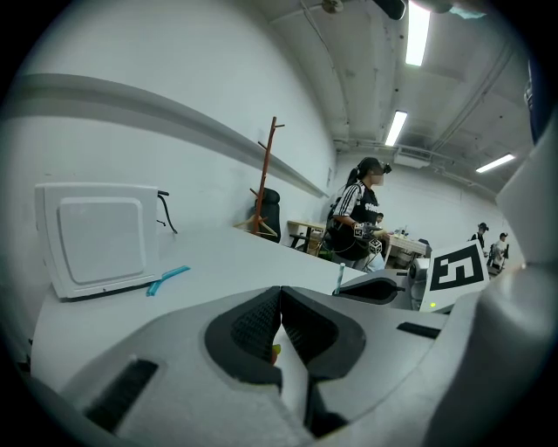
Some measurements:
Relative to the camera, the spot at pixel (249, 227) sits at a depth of 1.38 m.
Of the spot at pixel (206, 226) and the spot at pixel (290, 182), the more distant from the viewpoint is the spot at pixel (290, 182).
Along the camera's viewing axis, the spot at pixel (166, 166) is 0.63 m out.
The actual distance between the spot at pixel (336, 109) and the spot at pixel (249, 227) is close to 2.83 m.
